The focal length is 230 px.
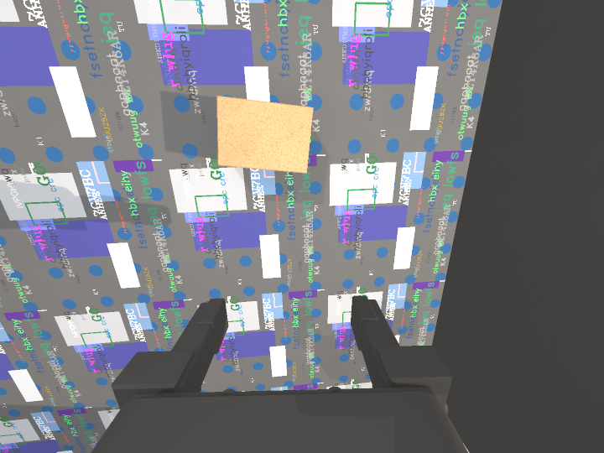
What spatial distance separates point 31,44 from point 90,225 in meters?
0.152

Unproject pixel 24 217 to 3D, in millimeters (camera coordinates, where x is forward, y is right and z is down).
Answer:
(226, -271, -9)

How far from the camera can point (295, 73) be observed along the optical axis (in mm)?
207

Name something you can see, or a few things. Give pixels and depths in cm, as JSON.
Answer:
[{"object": "box", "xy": [262, 134], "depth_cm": 17.5}]

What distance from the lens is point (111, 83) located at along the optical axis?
197mm

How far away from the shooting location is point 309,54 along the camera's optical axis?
7.99 inches

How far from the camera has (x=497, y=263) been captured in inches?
21.52

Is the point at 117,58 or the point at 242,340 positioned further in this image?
the point at 242,340

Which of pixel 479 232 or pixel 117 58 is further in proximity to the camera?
pixel 479 232

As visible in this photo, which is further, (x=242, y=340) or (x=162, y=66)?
(x=242, y=340)

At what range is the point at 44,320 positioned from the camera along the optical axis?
26.3cm

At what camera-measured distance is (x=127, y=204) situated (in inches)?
9.06

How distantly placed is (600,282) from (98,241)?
0.704 metres

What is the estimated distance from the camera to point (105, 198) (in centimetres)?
22.7

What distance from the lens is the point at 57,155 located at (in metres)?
0.211

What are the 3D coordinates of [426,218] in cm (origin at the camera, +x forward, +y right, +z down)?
(26.5, 14.3, -0.9)

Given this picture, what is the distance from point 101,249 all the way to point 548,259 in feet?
2.331

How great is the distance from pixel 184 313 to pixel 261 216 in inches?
6.03
